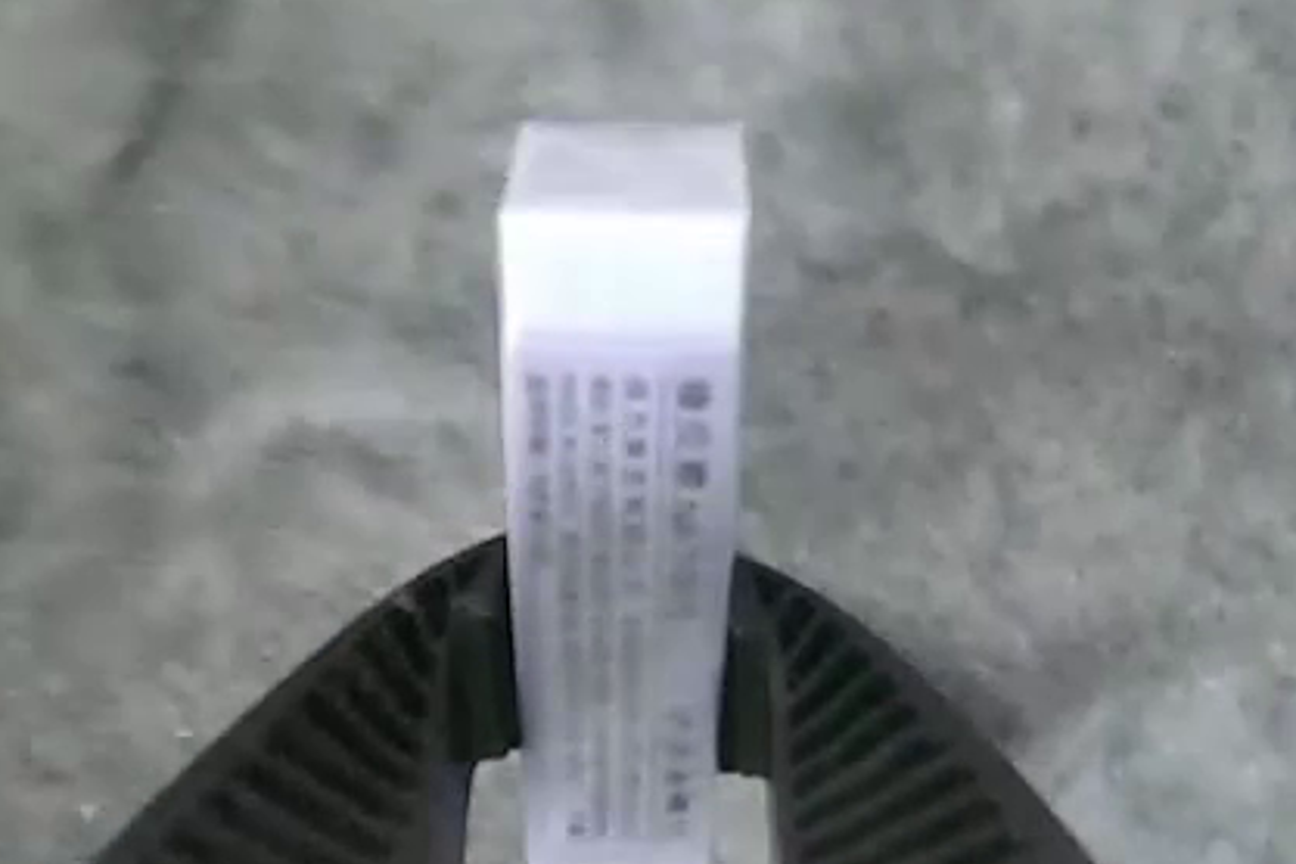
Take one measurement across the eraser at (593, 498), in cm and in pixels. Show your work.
True size ≈ 1.9 cm
Edges: (508, 497), (738, 502)
Size in the image = √((738 - 508)² + (502 - 497)²) = 230 px
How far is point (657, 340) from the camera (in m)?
0.11
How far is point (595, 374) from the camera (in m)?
0.11
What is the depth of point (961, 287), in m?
0.15
